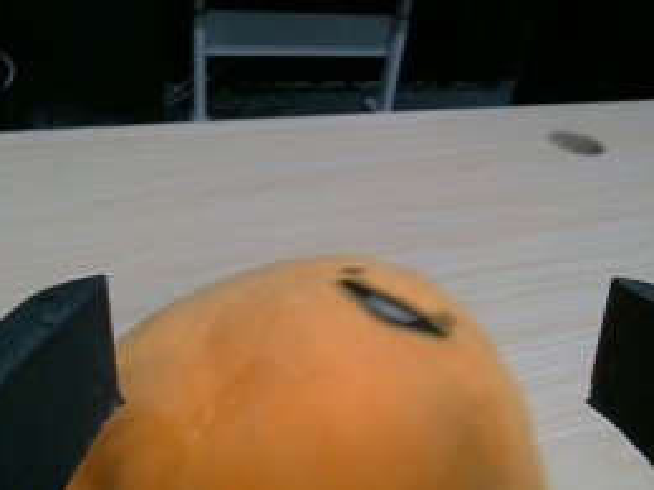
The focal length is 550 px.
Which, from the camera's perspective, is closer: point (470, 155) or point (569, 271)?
point (569, 271)

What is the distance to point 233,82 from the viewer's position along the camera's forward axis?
7.104 feet

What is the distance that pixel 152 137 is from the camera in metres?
0.422

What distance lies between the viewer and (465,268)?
327mm

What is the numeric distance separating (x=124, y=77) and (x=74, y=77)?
212mm

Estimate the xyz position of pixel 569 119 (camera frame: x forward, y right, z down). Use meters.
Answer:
(0.546, 0.235, -0.121)

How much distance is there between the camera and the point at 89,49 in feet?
5.333

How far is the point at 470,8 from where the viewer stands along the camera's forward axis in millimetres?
2239

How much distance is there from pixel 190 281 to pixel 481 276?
0.543 ft

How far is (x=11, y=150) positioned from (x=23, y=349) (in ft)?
1.239

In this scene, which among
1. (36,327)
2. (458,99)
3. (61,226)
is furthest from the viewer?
(458,99)

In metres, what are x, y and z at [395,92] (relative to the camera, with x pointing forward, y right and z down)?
(2.139, 0.260, -0.586)

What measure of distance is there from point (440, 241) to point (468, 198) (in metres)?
0.065

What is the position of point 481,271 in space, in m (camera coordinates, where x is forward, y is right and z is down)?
(0.325, 0.090, 0.016)

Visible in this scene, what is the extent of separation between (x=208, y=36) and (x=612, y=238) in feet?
5.638

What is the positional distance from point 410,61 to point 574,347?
2.157m

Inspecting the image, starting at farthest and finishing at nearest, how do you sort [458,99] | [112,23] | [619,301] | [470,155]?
[458,99] → [112,23] → [470,155] → [619,301]

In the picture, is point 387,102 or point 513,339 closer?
point 513,339

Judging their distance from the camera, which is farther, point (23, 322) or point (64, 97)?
point (64, 97)

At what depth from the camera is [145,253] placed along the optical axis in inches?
11.93

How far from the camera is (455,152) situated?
45.8 centimetres

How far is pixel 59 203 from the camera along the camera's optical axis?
0.335 m

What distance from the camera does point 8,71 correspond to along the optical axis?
1578 millimetres
